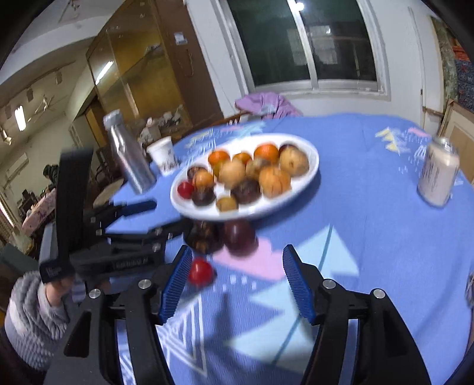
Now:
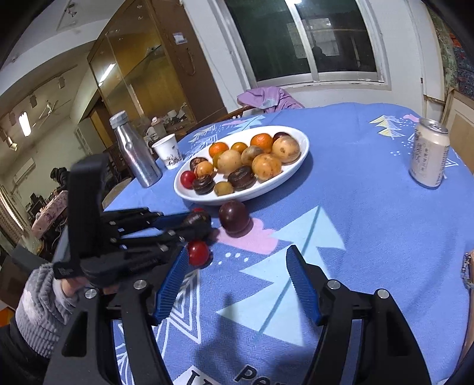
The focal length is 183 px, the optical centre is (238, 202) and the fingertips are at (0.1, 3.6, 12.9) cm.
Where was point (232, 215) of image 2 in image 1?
[237, 234]
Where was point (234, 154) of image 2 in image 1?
[237, 165]
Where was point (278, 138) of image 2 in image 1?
[285, 150]
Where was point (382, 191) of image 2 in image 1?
[392, 210]
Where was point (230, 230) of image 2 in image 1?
[235, 251]
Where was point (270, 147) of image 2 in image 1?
[277, 160]
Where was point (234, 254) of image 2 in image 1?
[240, 279]
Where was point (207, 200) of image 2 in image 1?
[208, 215]
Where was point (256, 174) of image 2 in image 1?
[262, 189]
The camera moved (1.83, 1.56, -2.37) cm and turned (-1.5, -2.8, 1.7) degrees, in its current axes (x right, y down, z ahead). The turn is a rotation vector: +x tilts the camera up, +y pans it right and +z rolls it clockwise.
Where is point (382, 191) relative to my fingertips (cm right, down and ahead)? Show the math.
In image 1: (392, 210)
Lens distortion: too large to triangulate
Depth by eye ≈ 19.3 cm
Right of the camera ≈ 19.8 cm
Down from the camera ≈ -1.5 cm
From the fingertips = (right, down, depth) − fingertips = (19.8, -1.5, 19.3) − (0.1, 3.6, 12.9) = (19.7, -5.1, 6.4) cm
Between the fingers? no
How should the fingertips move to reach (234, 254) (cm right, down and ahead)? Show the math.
In image 1: (240, 279)
Lens distortion: too large to triangulate
Depth by eye ≈ 20.8 cm
Right of the camera ≈ -0.4 cm
Down from the camera ≈ 6.1 cm
From the fingertips = (right, down, depth) − fingertips = (-0.4, 6.1, 20.8) − (0.1, 3.6, 12.9) = (-0.5, 2.5, 7.9) cm
Between the fingers? no
